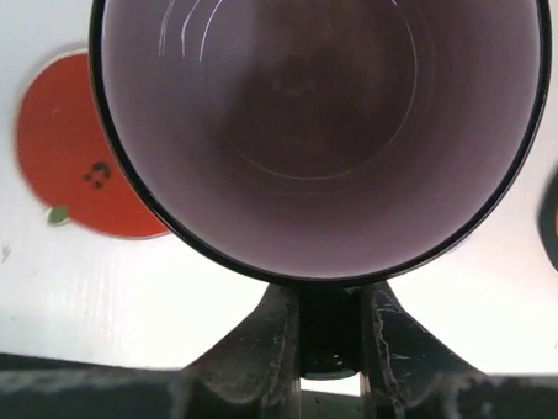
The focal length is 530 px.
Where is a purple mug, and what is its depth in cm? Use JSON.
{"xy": [320, 47], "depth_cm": 14.6}
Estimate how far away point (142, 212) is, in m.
0.23
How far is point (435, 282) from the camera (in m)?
0.25
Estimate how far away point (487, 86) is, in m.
0.12
